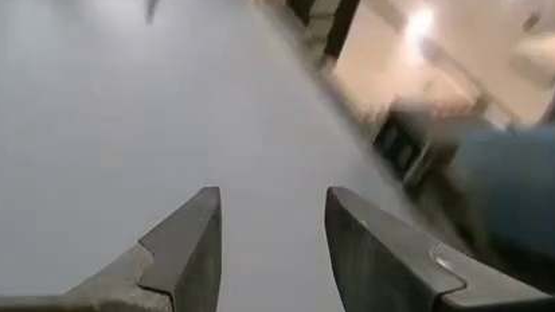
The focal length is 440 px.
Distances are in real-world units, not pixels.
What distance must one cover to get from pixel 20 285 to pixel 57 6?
0.30m

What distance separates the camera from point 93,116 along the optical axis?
30.5 cm

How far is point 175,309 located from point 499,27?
3.06 metres

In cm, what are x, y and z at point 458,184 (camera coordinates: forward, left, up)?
(28.2, -11.1, -1.7)

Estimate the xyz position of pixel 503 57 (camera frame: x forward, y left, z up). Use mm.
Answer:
(2417, -1196, 531)

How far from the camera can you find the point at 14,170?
0.26 meters

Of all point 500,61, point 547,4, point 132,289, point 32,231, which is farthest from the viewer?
point 547,4

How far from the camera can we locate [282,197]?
0.965 ft

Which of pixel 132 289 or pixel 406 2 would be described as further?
pixel 406 2

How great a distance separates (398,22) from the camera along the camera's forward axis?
2.47 m

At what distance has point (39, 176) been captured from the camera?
0.846ft

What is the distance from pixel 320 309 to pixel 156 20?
31.4 centimetres

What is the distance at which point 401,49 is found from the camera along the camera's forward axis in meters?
2.25

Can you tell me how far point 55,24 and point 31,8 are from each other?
38 mm

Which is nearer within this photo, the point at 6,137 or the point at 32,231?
the point at 32,231

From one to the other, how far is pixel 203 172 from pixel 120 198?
5.8 centimetres

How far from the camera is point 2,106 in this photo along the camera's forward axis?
290 millimetres

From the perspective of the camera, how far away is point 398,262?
0.234 feet

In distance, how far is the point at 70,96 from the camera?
1.032ft

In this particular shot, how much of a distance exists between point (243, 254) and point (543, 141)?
0.62 meters

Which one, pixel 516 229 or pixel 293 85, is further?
pixel 516 229

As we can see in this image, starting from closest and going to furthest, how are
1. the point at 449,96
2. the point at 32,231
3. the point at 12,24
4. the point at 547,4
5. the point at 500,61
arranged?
1. the point at 32,231
2. the point at 12,24
3. the point at 449,96
4. the point at 500,61
5. the point at 547,4

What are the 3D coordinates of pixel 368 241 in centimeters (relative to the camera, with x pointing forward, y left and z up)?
(8.2, -1.6, -1.5)
